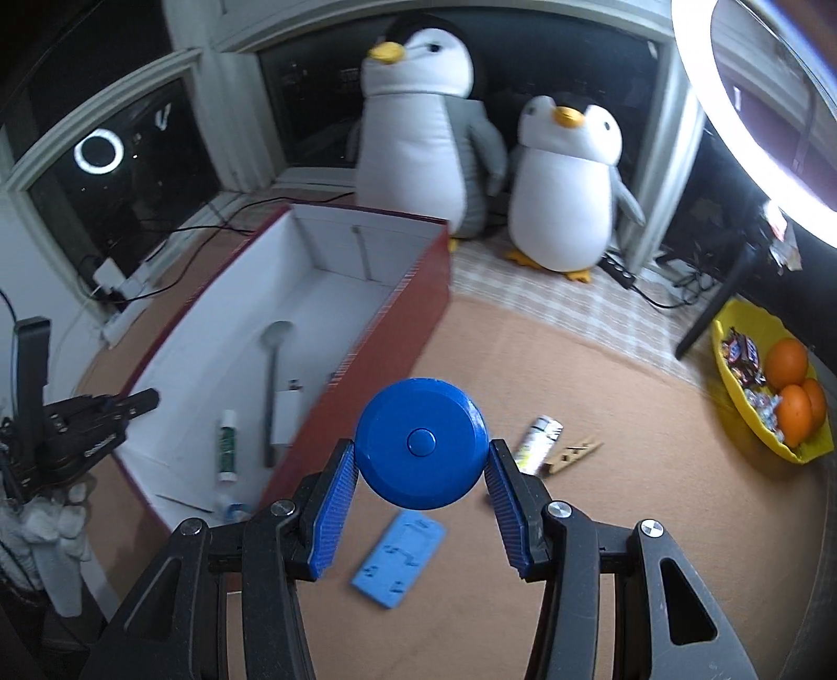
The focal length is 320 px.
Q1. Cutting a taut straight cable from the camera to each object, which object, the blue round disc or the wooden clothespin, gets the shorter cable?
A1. The blue round disc.

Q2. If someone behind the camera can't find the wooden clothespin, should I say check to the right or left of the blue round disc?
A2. Right.

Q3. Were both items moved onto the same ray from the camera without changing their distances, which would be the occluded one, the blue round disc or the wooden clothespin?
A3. The wooden clothespin.

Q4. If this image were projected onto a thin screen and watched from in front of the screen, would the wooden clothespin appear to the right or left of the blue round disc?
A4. Right.

